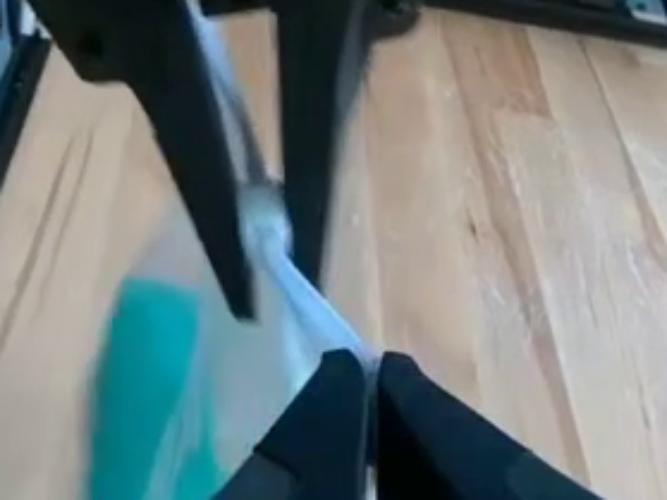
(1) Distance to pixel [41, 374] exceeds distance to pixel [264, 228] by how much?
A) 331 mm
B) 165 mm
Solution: B) 165 mm
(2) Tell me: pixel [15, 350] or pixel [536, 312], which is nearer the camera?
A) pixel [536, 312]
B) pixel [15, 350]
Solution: B) pixel [15, 350]
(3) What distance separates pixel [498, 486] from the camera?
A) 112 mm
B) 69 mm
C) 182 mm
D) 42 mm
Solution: B) 69 mm
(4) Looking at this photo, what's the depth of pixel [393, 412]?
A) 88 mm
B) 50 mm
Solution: A) 88 mm
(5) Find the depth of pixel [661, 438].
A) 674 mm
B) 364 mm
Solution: B) 364 mm
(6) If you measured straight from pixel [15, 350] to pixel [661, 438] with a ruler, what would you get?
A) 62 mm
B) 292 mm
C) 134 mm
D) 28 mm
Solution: B) 292 mm
